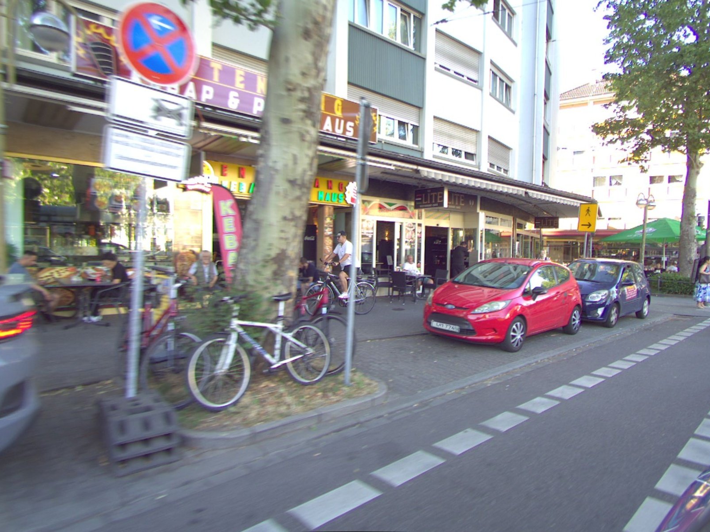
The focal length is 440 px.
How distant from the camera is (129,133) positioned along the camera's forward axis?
3.32 metres

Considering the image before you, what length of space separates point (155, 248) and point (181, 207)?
3.79m

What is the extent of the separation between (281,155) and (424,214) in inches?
457

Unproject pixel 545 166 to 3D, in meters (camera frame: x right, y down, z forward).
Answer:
(9.23, -4.64, 21.32)

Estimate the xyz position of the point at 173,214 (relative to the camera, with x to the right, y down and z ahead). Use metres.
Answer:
(-3.77, -1.03, 9.13)

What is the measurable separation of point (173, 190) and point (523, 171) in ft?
49.9

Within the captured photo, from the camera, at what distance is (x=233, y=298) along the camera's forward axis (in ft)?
13.4

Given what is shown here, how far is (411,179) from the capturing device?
44.3 ft

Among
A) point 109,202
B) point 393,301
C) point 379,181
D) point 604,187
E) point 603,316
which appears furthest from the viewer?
point 604,187

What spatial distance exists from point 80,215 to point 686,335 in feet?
49.5

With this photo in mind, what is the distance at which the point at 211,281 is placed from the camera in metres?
4.61

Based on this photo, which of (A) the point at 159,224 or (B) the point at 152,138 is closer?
(B) the point at 152,138

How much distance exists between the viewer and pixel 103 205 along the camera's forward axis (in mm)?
8560

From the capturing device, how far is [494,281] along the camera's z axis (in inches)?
357

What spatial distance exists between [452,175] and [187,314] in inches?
363

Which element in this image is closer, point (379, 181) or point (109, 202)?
point (109, 202)

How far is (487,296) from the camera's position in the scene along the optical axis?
7037 mm

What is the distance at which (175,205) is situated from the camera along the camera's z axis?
30.3ft

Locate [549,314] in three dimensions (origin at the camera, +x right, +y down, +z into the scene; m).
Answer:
(3.45, 0.83, 7.83)

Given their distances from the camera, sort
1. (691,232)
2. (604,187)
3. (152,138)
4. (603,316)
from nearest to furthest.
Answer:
(152,138) < (603,316) < (691,232) < (604,187)

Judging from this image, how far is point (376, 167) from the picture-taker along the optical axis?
38.4 feet

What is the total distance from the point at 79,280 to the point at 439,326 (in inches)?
242

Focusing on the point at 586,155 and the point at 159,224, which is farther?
the point at 586,155
